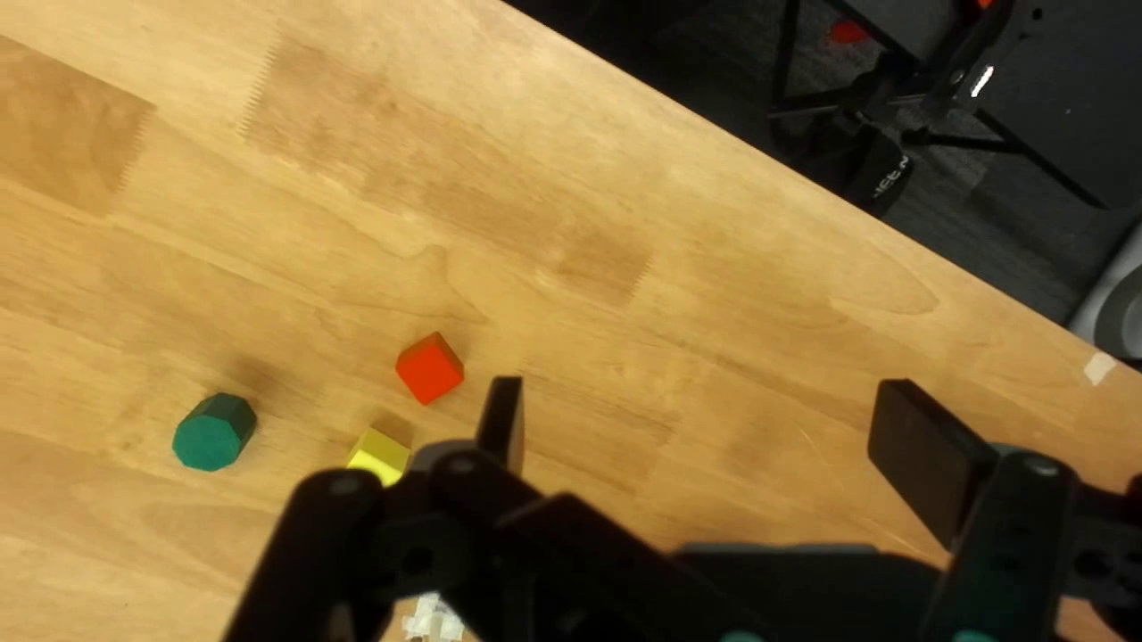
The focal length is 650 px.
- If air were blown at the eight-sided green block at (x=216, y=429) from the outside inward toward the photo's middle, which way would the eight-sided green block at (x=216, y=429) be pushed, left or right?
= right
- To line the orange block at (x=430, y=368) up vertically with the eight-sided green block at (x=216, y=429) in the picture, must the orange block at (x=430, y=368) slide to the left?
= yes
